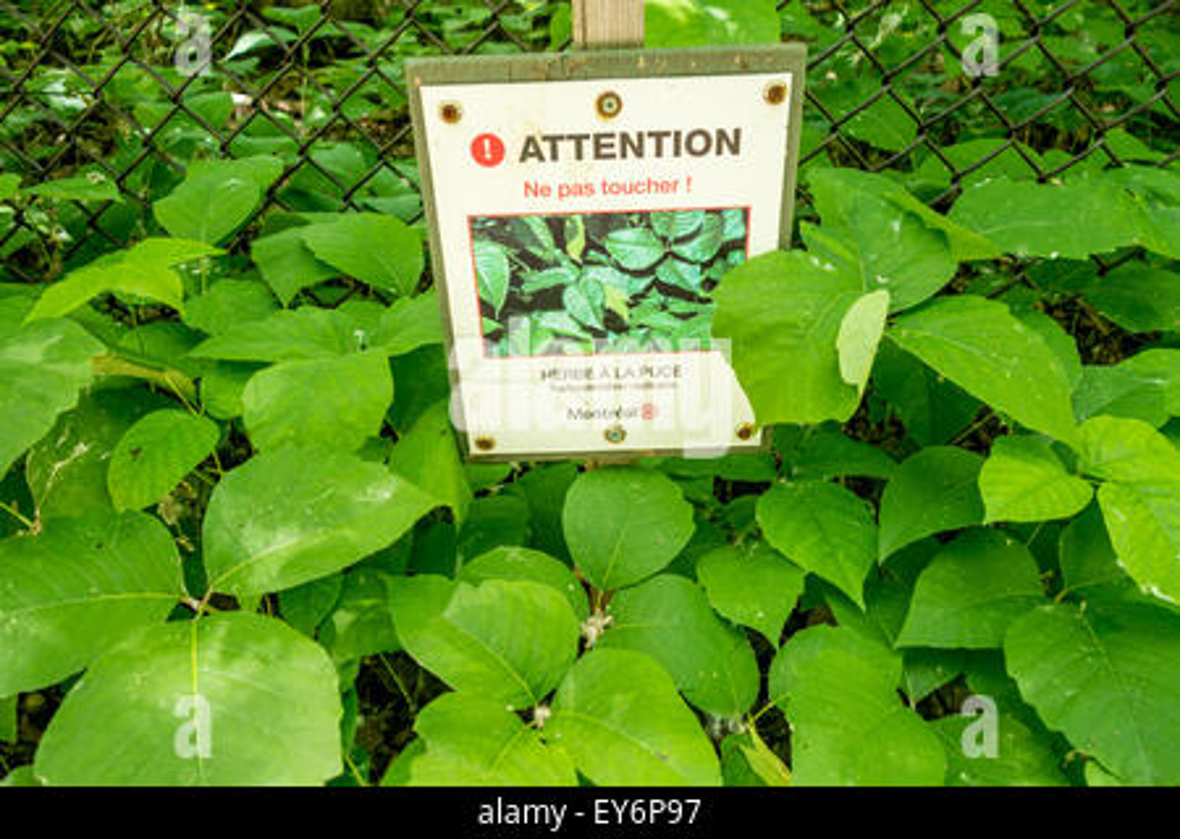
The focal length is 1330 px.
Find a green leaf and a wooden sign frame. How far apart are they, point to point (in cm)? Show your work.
Green leaf: pixel (200, 711), depth ≈ 79.6 cm
Wooden sign frame: pixel (588, 74), depth ≈ 84.8 cm
Gap in the image plane ≈ 45.9 cm
Depth gap = 84.8 - 79.6 = 5.2 cm
Straight-line distance = √(gap in the image plane² + depth gap²) = √(45.9² + 5.2²) = 46.2 cm
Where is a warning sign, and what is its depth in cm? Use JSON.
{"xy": [601, 239], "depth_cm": 90.1}
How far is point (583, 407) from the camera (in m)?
0.957
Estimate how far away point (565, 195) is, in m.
0.887
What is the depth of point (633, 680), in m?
0.859
